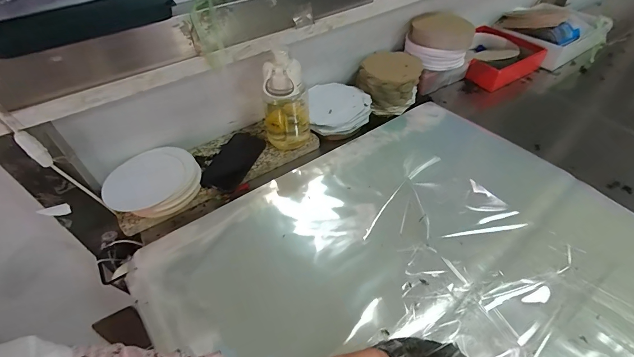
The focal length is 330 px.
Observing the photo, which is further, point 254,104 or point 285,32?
point 254,104

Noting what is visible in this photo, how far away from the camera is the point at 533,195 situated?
1.980 feet

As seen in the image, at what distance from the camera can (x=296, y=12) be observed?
585 millimetres

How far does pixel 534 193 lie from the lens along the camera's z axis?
23.82 inches

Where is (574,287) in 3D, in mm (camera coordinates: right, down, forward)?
(374, 159, 477)

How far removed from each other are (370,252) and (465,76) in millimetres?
604

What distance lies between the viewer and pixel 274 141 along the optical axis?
688mm

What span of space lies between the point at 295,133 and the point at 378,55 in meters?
0.305

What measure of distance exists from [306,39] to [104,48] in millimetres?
333

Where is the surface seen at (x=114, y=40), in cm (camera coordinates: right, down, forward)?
(-27.9, -19.1, 45.2)

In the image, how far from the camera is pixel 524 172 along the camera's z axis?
0.646 m

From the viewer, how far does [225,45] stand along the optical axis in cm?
55.8

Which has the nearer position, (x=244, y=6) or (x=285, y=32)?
(x=244, y=6)

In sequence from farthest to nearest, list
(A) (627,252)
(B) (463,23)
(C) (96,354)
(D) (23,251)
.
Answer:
(B) (463,23)
(D) (23,251)
(A) (627,252)
(C) (96,354)

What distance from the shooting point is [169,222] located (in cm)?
60.9

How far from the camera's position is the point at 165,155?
2.048 ft

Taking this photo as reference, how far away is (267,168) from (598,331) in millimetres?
579

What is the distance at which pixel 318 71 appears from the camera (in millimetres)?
747

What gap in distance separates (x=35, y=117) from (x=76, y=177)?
5.12 inches

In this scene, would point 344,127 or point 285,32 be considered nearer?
point 285,32

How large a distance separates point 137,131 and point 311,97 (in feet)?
1.196

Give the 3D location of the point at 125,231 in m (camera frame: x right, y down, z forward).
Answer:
(-0.333, 0.092, 0.571)

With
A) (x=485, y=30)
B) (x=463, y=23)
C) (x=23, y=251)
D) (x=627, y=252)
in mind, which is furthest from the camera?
(x=485, y=30)
